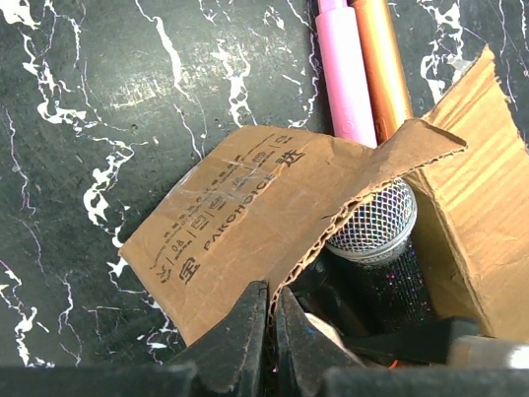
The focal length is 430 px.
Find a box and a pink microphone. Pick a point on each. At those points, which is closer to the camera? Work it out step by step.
Box: at (241, 224), depth: about 17.7 cm
Pink microphone: at (340, 44), depth: about 33.9 cm
Compare the depths: 17.7 < 33.9
Answer: box
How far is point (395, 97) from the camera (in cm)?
35.9
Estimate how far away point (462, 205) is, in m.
0.224
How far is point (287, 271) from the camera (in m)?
0.135
